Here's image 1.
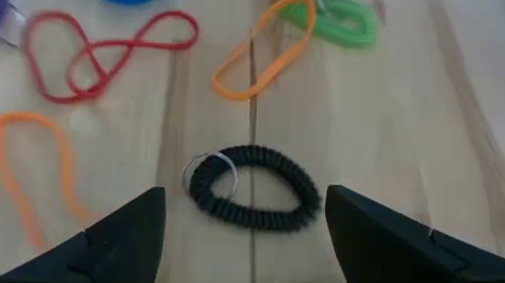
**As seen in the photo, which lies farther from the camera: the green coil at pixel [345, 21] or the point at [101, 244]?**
The green coil at pixel [345, 21] is the farther one.

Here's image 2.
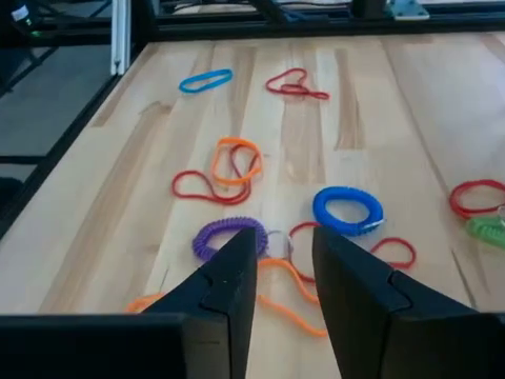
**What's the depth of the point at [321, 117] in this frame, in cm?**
Maybe 38.0cm.

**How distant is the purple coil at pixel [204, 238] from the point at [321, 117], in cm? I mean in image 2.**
Around 19.7cm.

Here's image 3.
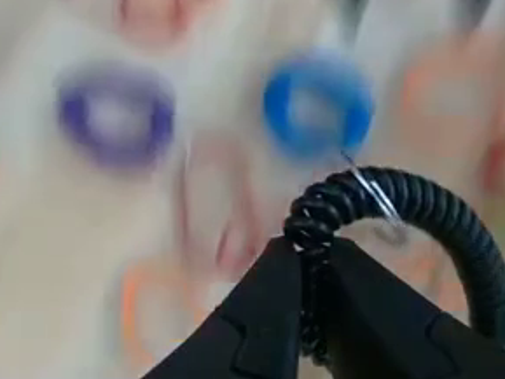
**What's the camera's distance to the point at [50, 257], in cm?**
Depth: 24.2cm.

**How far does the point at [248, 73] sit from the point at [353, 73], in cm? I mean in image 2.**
Around 14.1cm.

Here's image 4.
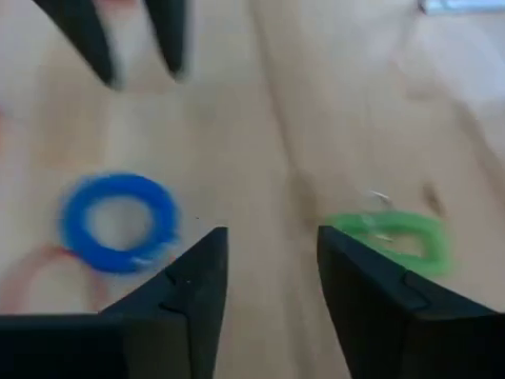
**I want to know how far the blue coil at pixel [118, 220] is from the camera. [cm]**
Estimated at 16.4cm.

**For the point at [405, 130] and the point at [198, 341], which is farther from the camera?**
The farther one is the point at [405, 130].

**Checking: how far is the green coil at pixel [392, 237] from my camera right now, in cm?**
That's 16.6cm.

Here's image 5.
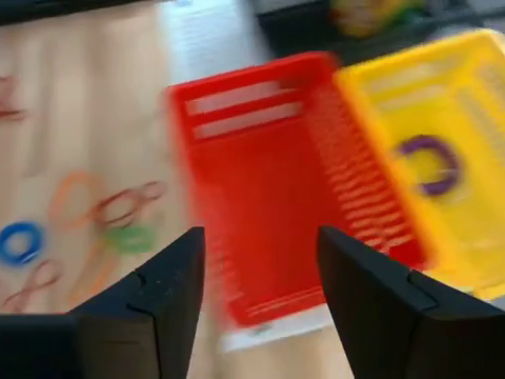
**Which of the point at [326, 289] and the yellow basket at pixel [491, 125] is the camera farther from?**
My answer is the yellow basket at pixel [491, 125].

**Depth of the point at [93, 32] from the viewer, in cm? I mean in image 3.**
Depth: 29.2cm.

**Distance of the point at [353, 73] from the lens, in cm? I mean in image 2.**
Its depth is about 44.4cm.

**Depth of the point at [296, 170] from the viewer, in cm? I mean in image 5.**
Close to 25.7cm.

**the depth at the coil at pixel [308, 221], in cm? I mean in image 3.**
I'd say 10.7cm.

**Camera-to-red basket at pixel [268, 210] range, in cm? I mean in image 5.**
That's 24.5cm.

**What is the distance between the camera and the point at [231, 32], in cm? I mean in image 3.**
29.7cm or so.

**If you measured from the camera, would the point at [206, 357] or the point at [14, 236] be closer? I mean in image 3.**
I'd say the point at [206, 357].

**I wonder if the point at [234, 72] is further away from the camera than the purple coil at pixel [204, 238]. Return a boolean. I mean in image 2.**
true

